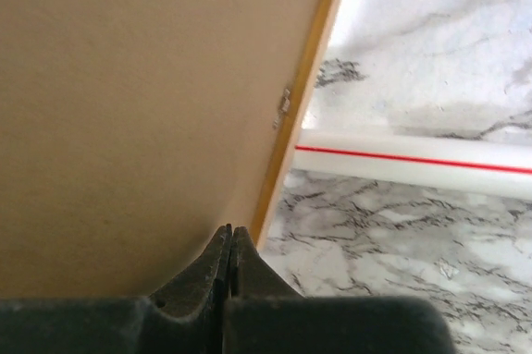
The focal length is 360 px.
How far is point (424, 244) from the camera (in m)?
0.198
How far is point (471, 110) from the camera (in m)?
0.183
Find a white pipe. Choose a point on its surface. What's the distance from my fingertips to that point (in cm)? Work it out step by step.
Where the fingertips would meet: at (234, 235), depth ≈ 14.9 cm
White pipe: at (448, 164), depth ≈ 16.5 cm
Forward = object depth - fingertip depth = 16.5 - 14.9 = 1.6 cm
Right of the fingertips ≈ 9.7 cm
Down from the fingertips ≈ -3.0 cm
Straight-line distance = sqrt(forward^2 + right^2 + down^2) = sqrt(1.6^2 + 9.7^2 + (-3.0)^2) = 10.3 cm
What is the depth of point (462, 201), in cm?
18.7
